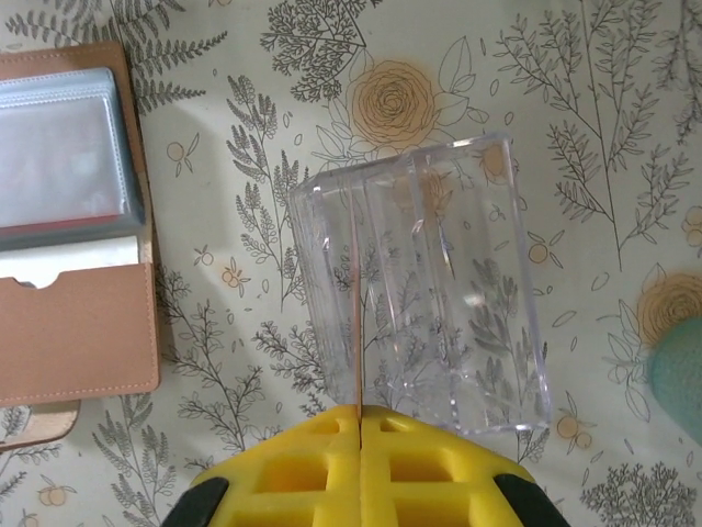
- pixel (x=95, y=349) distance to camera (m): 0.194
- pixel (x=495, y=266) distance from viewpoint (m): 0.205
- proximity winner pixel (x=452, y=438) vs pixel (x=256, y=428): pixel (x=452, y=438)
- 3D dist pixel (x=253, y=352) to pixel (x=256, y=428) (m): 0.039
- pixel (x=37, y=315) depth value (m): 0.194
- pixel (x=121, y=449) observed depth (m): 0.215
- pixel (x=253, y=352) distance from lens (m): 0.210
